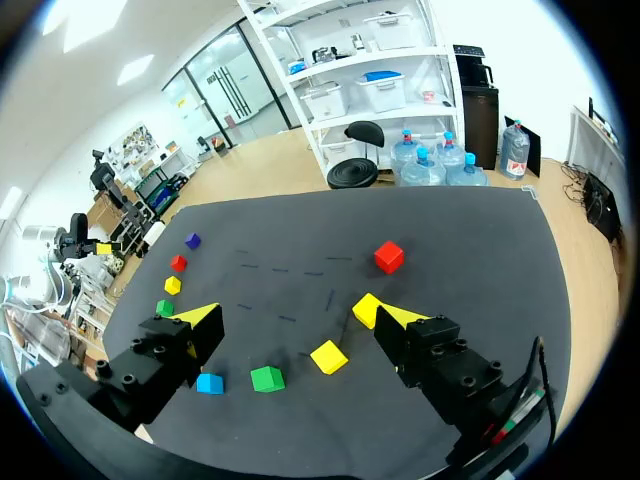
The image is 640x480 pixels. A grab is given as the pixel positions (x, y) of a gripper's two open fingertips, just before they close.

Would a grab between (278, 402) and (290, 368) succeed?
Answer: No

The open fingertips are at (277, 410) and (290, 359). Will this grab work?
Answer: No

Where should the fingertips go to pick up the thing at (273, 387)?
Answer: [[249, 373], [296, 389]]

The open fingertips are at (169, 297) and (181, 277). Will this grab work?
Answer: Yes

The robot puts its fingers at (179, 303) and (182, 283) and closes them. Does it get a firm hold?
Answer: No

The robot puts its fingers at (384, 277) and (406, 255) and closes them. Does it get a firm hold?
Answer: Yes

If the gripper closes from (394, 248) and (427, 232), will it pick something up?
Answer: No

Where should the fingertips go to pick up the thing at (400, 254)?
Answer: [[364, 266], [414, 255]]

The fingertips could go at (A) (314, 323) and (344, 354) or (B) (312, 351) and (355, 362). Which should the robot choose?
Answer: B

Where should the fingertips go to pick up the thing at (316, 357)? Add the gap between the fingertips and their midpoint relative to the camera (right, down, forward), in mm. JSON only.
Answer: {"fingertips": [[315, 371], [348, 346]], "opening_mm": 53, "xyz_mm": [32, 157, 229]}

